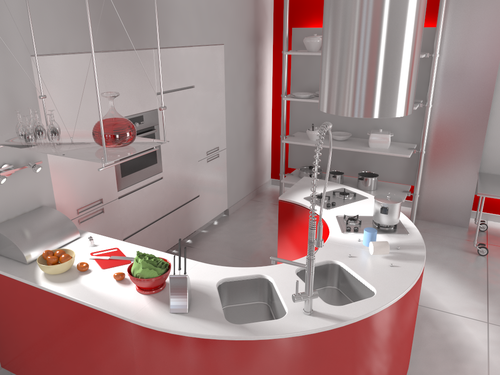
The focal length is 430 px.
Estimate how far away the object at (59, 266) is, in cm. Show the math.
Endpoints: (38, 264), (75, 254)
Physical span ≈ 22.2 cm
Span in pixels = √((75 − 38)² + (264 − 254)²) = 38 px
Depth = focal length × physical span / span in pixels = 430 × 22.2 / 38 = 251.2 cm
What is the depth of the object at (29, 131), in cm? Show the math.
Endpoints: (26, 116), (34, 143)
Physical span ≈ 14.5 cm
Span in pixels = √((34 − 26)² + (143 − 116)²) = 28 px
Depth = focal length × physical span / span in pixels = 430 × 14.5 / 28 = 222.7 cm
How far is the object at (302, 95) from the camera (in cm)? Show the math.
Endpoints: (291, 95), (313, 95)
Physical span ≈ 26.2 cm
Span in pixels = 313 − 291 = 22 px
Depth = focal length × physical span / span in pixels = 430 × 26.2 / 22 = 512.1 cm
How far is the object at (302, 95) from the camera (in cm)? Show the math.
Endpoints: (290, 95), (313, 95)
Physical span ≈ 27.2 cm
Span in pixels = 313 − 290 = 23 px
Depth = focal length × physical span / span in pixels = 430 × 27.2 / 23 = 508.5 cm
